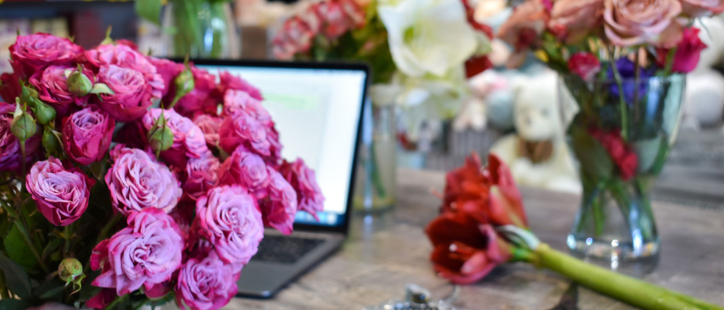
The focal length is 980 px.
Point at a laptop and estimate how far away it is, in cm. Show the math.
Location: (321, 147)
Opposite edges: (293, 279), (315, 64)
Size in pixels = √((315 - 293)² + (279 - 64)²) = 216 px
Physical size ≈ 24.4 cm
Distance = focal length × physical size / size in pixels = 980 × 24.4 / 216 = 110.7 cm
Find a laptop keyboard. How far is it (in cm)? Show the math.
Location: (285, 249)
Opposite edges: (251, 259), (323, 241)
Size in pixels = √((323 - 251)² + (259 - 241)²) = 74 px
Physical size ≈ 7.9 cm
Distance = focal length × physical size / size in pixels = 980 × 7.9 / 74 = 104.6 cm
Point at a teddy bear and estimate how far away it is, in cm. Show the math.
Location: (538, 137)
Opposite edges: (529, 76), (546, 188)
Size in pixels = √((546 - 529)² + (188 - 76)²) = 113 px
Physical size ≈ 25.6 cm
Distance = focal length × physical size / size in pixels = 980 × 25.6 / 113 = 222.0 cm
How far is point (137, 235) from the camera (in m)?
0.719
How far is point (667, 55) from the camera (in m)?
0.972
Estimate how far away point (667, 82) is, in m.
0.972
